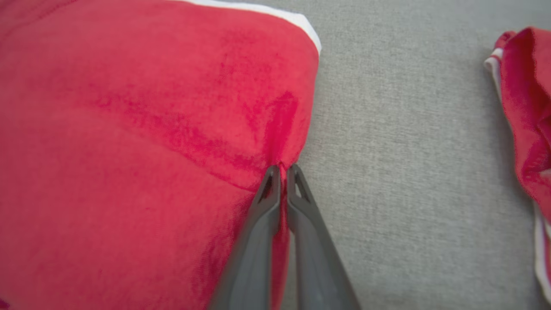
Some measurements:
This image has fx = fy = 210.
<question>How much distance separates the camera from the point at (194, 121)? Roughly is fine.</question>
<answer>11 cm</answer>
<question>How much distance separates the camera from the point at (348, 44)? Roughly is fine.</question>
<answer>15 cm</answer>
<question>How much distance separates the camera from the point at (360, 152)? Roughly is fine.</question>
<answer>11 cm</answer>
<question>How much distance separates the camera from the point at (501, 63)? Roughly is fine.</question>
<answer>12 cm</answer>
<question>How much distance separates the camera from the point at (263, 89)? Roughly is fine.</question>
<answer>12 cm</answer>
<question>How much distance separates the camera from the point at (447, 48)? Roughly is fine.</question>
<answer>14 cm</answer>
